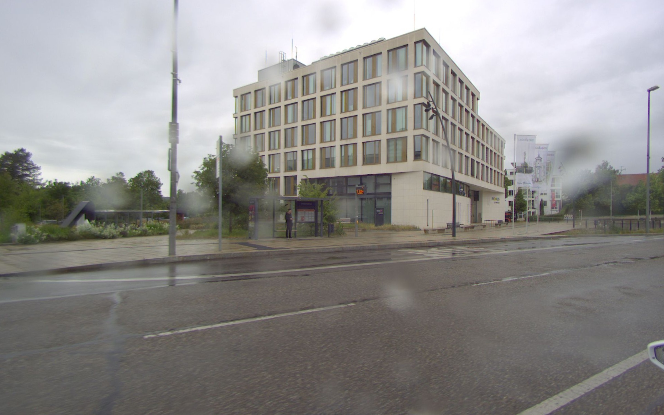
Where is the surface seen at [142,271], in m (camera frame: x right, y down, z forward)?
(-5.42, 1.68, 9.60)

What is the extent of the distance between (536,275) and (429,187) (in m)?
31.4

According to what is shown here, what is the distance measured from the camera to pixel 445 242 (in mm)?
15842

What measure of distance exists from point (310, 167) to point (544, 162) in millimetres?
26656

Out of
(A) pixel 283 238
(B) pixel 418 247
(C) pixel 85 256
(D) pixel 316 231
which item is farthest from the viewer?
(D) pixel 316 231

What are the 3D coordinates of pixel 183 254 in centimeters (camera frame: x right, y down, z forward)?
(-454, 127, 1024)

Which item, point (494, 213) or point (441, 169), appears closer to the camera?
point (441, 169)

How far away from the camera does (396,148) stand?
1513 inches

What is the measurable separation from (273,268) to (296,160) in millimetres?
39229

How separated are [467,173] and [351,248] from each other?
4332cm

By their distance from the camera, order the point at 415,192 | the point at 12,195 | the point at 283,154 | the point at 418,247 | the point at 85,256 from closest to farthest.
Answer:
1. the point at 85,256
2. the point at 418,247
3. the point at 12,195
4. the point at 415,192
5. the point at 283,154

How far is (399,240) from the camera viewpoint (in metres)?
14.5

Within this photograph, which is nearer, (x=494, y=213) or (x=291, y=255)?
(x=291, y=255)

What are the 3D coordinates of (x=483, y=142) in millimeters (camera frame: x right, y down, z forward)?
(25832, -11240, 59168)

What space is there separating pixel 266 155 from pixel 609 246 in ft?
142

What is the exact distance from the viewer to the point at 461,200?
50707 mm

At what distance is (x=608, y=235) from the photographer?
1903cm

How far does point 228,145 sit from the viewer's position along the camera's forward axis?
70.3ft

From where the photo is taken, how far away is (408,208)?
37404 millimetres

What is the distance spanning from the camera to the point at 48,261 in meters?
9.20

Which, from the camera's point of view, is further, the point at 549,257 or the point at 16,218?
the point at 16,218

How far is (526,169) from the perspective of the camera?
2748cm

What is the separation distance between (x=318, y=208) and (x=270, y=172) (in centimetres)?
2710
